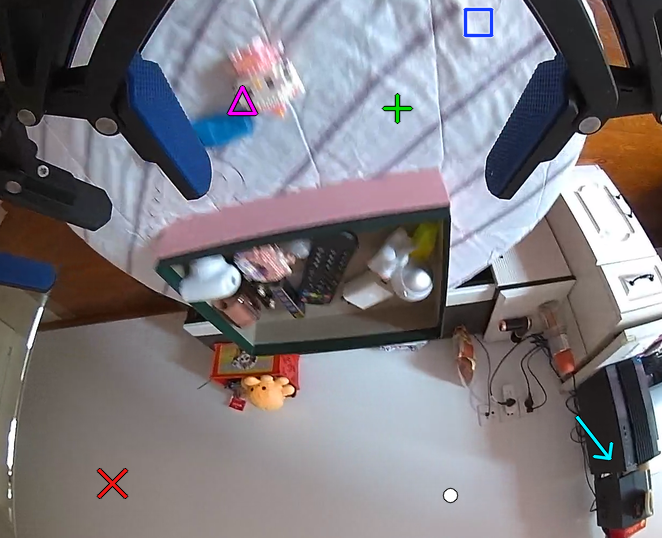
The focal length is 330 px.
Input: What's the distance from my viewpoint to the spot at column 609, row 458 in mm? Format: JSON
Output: {"value_mm": 658}
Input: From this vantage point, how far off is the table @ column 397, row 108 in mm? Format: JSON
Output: {"value_mm": 228}
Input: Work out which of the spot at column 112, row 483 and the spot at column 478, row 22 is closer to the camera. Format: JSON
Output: {"value": "spot at column 478, row 22"}
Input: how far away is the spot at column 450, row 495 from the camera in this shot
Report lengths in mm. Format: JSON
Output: {"value_mm": 962}
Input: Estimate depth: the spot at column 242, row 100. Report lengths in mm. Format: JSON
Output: {"value_mm": 201}
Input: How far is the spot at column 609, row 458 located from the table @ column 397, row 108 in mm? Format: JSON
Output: {"value_mm": 1205}
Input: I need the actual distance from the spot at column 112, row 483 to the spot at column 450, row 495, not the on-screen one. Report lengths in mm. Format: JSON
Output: {"value_mm": 1765}
